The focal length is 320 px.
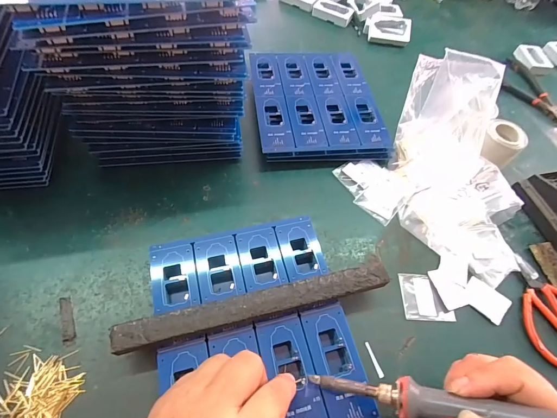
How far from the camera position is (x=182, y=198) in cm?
35.6

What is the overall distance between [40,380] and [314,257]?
253mm

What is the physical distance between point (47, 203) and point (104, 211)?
5.9cm

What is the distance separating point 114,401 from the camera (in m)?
0.260

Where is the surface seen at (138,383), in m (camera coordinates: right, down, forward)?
(-0.119, 0.148, 0.269)

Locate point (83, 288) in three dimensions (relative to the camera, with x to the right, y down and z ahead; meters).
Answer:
(-0.182, 0.075, 0.297)

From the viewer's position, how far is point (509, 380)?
20.3cm

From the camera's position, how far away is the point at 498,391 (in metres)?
0.204

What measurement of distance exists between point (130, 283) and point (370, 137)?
31.7cm

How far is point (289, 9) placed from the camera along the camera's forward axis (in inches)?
22.91

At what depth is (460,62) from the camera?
0.325m

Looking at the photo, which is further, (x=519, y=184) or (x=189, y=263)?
(x=519, y=184)

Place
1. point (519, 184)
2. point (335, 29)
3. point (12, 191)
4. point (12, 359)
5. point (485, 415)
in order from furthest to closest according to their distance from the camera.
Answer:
point (335, 29)
point (519, 184)
point (12, 191)
point (12, 359)
point (485, 415)

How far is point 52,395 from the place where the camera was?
252mm

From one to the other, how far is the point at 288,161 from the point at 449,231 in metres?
0.204

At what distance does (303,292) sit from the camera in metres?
0.279

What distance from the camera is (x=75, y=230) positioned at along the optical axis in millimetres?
324

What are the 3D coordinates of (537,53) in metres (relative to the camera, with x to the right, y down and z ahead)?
(0.456, -0.274, 0.559)

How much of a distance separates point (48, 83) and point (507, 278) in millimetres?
468

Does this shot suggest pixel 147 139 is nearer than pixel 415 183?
Yes

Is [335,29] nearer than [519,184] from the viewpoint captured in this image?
No

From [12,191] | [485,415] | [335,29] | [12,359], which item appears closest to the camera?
[485,415]

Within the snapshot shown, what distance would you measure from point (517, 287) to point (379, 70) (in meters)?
0.378
